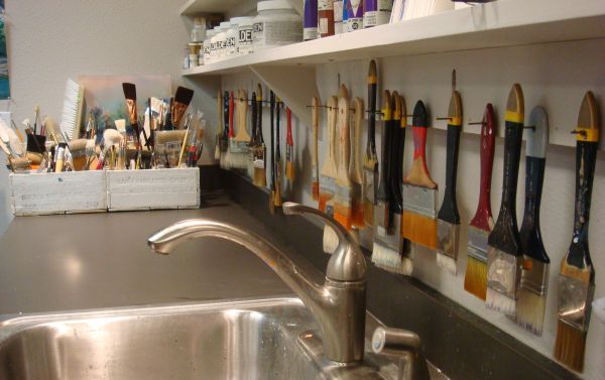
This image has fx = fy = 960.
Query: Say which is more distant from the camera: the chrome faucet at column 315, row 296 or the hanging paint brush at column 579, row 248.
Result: the chrome faucet
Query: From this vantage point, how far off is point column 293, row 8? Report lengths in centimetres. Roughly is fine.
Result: 137 centimetres
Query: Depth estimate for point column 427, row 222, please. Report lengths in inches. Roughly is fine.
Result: 45 inches
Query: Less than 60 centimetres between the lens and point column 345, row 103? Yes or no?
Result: no
